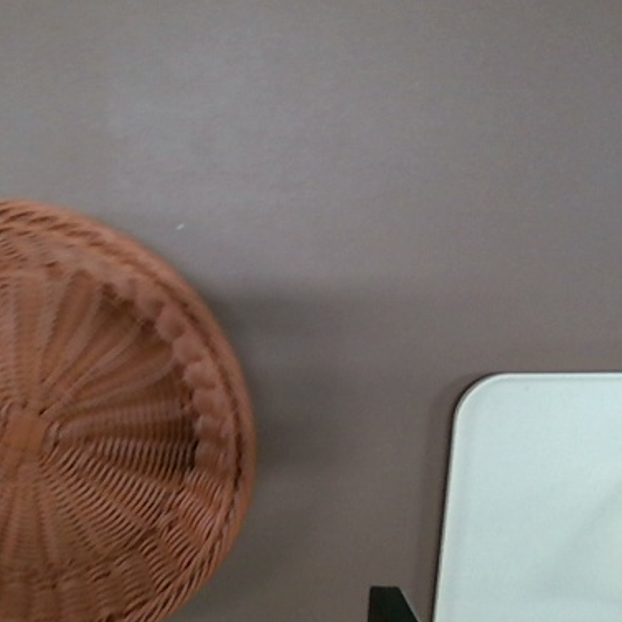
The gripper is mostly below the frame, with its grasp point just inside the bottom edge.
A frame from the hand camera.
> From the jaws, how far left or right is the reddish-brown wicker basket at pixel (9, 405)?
left: 13.5 cm
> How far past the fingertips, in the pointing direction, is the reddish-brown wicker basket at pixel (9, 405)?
26.7 cm
